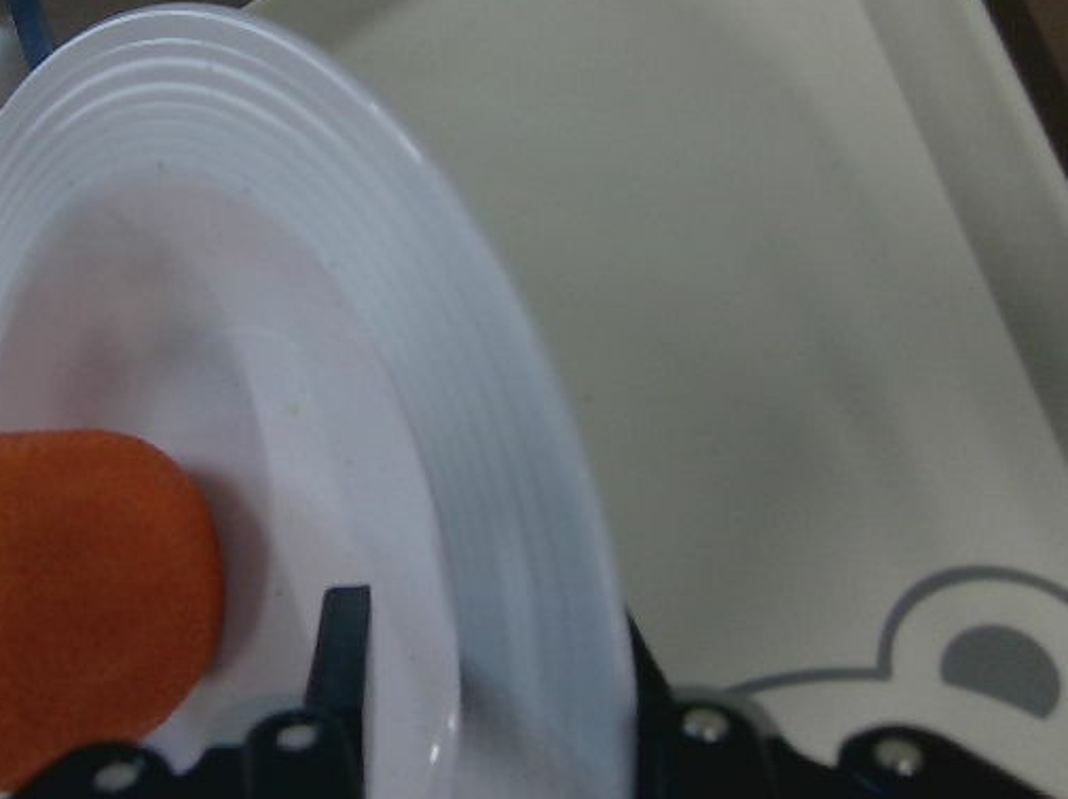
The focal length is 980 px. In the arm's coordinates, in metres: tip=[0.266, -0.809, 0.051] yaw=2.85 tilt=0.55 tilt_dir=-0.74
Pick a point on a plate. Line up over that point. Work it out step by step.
Plate: at (206, 254)
Going straight down, the gripper lands at: (467, 645)
Offset right in the picture ≈ -0.039 m
Offset up in the picture ≈ 0.065 m
Picture right, in the arm's axes = (cos(yaw), sin(yaw)) = (cos(2.85), sin(2.85)) = (-0.958, 0.287)
Picture up, in the arm's axes = (-sin(yaw), cos(yaw)) = (-0.287, -0.958)
Move = offset right × picture right + offset up × picture up = -0.039 × (-0.958, 0.287) + 0.065 × (-0.287, -0.958) = (0.019, -0.073) m
Target = tip + move = (0.266, -0.809) + (0.019, -0.073) = (0.285, -0.882) m
Distance to move = √(0.019² + (-0.073)²) = 0.075 m
Lined up already (within 0.02 m)? 0.075 ≥ 0.02, so no
